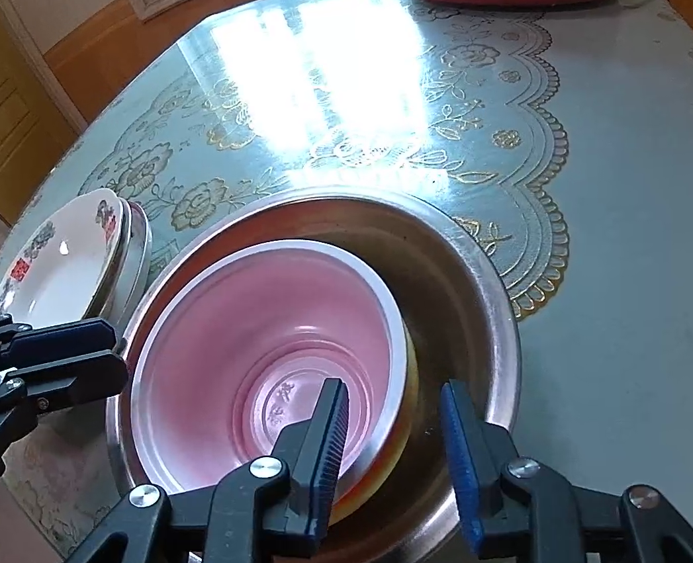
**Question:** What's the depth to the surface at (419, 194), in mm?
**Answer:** 252 mm

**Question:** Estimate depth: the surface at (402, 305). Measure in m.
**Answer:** 0.163 m

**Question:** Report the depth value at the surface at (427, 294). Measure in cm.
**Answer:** 15.6 cm

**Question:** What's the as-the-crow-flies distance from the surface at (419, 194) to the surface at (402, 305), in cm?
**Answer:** 11.3 cm

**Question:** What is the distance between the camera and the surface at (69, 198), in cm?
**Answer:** 46.3 cm

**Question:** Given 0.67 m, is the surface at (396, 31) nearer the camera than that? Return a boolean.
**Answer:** true

